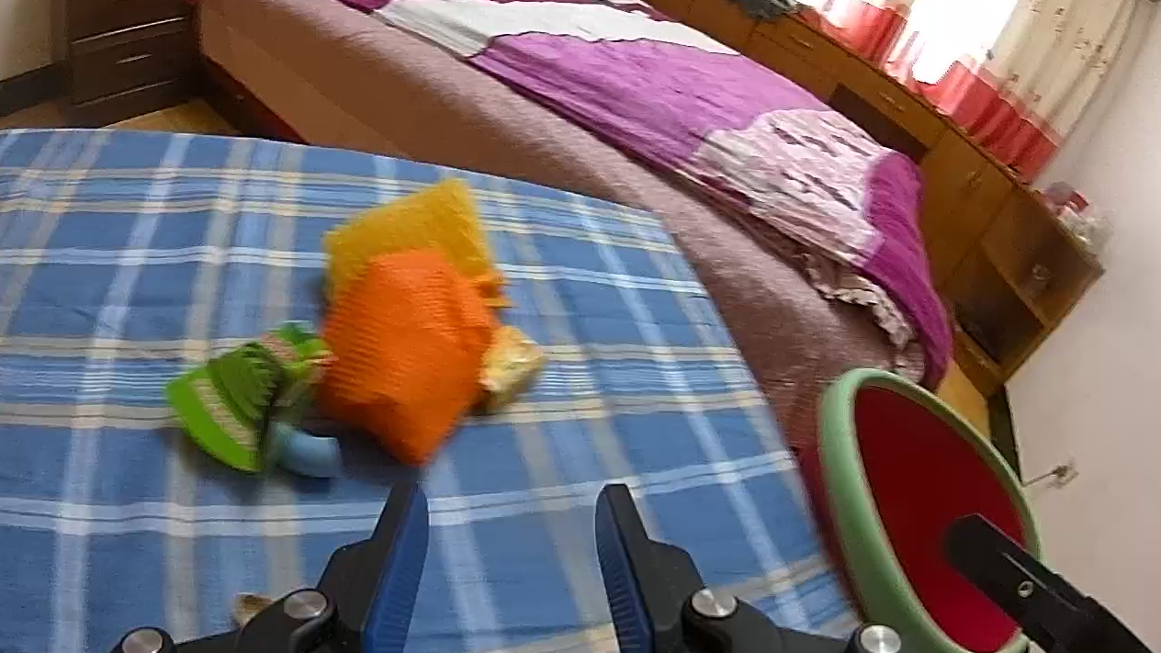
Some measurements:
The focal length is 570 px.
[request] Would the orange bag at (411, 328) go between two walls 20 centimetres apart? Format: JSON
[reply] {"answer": true}
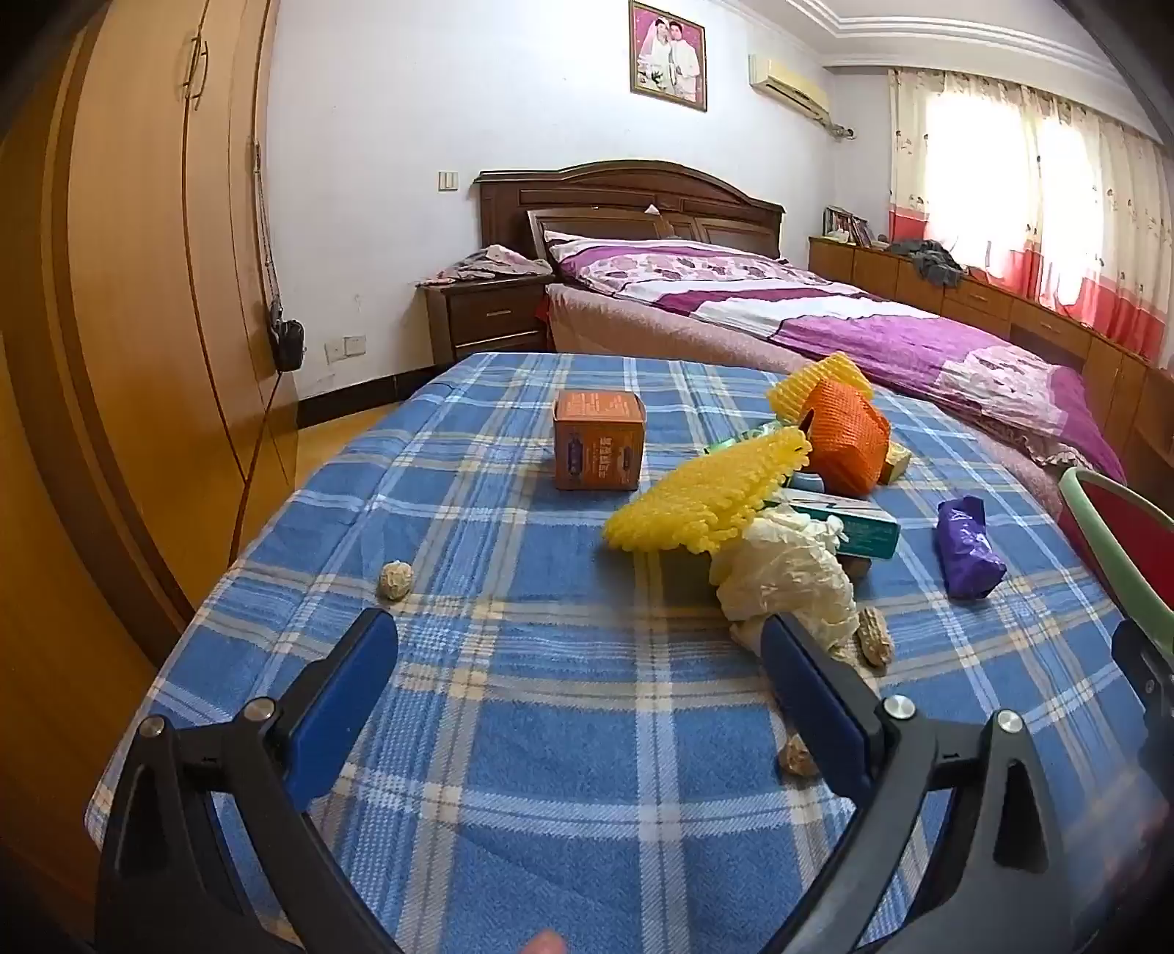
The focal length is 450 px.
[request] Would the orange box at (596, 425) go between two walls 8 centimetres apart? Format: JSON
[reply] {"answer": true}
